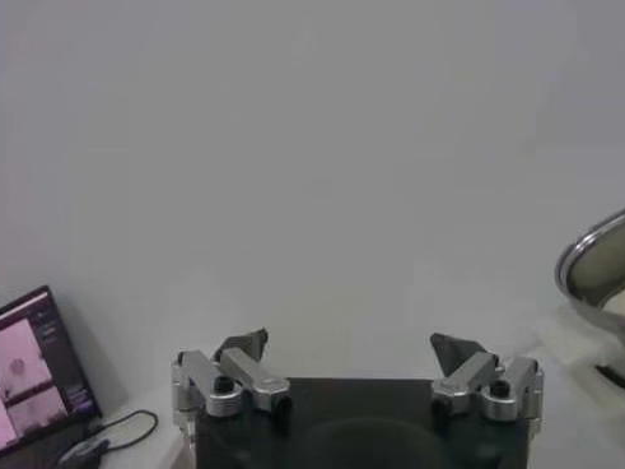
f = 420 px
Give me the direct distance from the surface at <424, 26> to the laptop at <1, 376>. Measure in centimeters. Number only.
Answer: 93.2
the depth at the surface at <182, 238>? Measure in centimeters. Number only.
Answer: 72.5
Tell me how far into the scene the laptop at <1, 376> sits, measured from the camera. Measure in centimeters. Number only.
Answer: 77.2
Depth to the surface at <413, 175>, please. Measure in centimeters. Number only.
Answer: 65.5
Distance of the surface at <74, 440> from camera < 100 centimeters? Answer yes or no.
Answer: Yes
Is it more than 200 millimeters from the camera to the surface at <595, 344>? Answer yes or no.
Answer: Yes
